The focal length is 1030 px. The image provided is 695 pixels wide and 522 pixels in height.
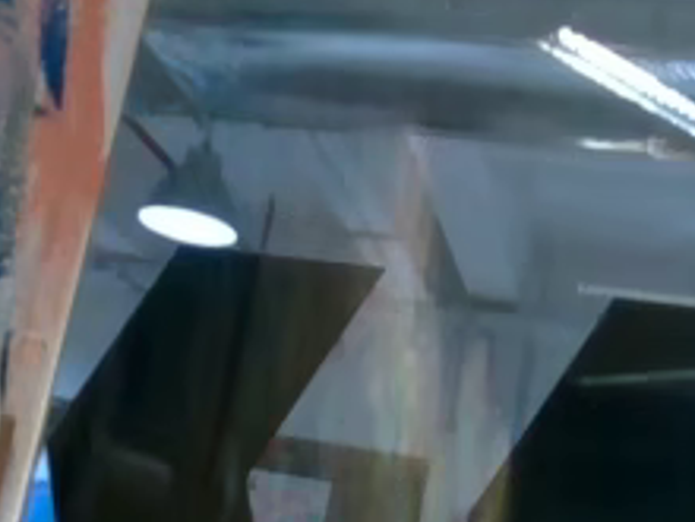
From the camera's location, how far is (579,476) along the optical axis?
852 millimetres

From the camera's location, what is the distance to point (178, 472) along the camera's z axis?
3.023 ft

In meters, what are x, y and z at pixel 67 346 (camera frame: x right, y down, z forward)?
(-0.264, 0.082, 0.971)

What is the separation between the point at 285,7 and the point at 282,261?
24.5cm

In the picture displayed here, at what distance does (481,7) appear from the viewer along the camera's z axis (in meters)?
0.96

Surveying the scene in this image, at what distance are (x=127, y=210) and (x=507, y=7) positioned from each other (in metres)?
0.40

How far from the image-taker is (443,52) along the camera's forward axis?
96.1 cm

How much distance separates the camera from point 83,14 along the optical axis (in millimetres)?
959

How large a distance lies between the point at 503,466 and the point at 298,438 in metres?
0.18

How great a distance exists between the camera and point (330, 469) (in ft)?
2.94

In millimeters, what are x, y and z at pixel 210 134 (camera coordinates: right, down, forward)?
(-130, -117, 993)

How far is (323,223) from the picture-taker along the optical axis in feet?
3.12

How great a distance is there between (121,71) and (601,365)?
1.741 ft

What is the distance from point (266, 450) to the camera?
2.989 feet

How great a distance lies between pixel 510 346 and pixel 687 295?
154 mm

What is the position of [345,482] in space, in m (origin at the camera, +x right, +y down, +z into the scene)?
(-0.001, 0.196, 0.891)

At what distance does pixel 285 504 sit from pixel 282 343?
0.476 feet

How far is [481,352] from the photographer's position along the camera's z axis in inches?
35.19
